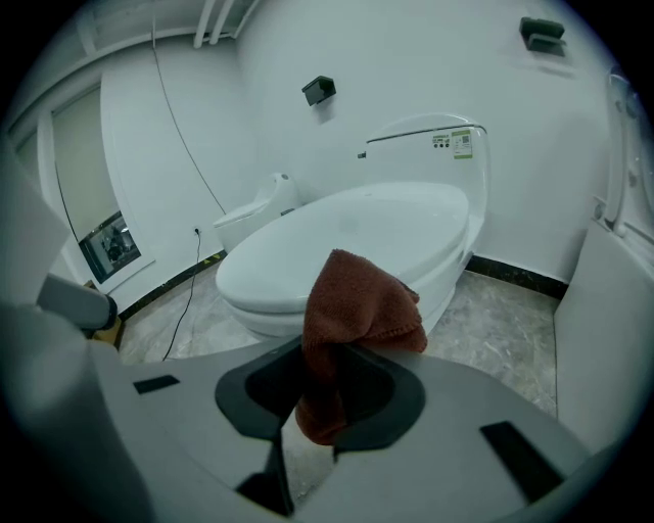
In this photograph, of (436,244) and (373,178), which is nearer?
(436,244)

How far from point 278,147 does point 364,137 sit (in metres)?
0.895

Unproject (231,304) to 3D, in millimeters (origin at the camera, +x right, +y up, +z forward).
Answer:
(-96, -45, 141)

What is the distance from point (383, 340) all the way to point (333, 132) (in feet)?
3.675

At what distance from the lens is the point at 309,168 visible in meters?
1.100

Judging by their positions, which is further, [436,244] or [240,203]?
[240,203]

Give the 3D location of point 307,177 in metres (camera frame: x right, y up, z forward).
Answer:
(-0.148, 0.685, 1.162)

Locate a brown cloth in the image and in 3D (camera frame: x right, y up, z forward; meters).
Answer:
(358,301), at (0.020, -0.024, 0.089)

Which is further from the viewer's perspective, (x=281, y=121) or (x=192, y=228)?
(x=192, y=228)

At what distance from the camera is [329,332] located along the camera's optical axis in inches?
3.39

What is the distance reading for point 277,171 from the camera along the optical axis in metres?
1.386

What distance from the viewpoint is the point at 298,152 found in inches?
42.70

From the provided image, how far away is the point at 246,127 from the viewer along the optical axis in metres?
1.276

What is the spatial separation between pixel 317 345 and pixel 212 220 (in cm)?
181.4

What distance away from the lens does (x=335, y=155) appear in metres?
0.889

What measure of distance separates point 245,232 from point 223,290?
2.907 ft

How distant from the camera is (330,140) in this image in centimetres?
85.0

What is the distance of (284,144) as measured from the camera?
1132mm
